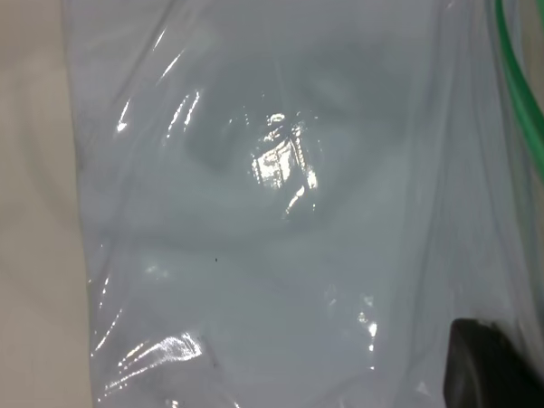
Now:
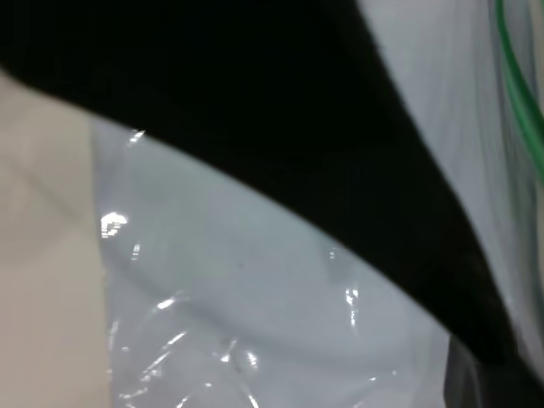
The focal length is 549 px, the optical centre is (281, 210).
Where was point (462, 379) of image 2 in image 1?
on the gripper
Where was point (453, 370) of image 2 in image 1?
on the gripper
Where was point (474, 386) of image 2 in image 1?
on the gripper
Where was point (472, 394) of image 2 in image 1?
on the gripper
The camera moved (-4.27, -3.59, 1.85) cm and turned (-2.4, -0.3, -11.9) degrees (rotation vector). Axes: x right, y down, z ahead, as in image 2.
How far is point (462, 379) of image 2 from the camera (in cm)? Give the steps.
Same point in image 1: it moves with the camera, so can't triangulate
Estimated depth ≈ 10.7 cm
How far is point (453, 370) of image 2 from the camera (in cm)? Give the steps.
Same point in image 1: it moves with the camera, so can't triangulate
Estimated depth ≈ 11.6 cm
